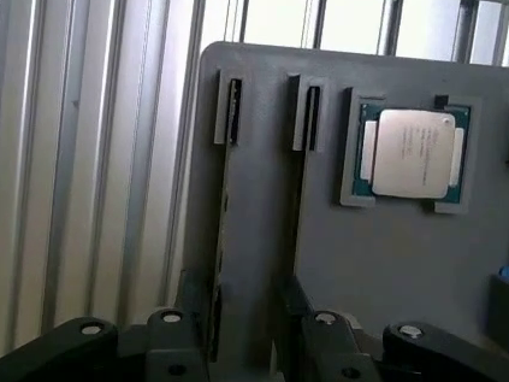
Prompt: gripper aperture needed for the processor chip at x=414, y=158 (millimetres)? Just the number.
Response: 38

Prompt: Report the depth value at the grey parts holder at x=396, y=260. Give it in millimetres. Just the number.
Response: 243

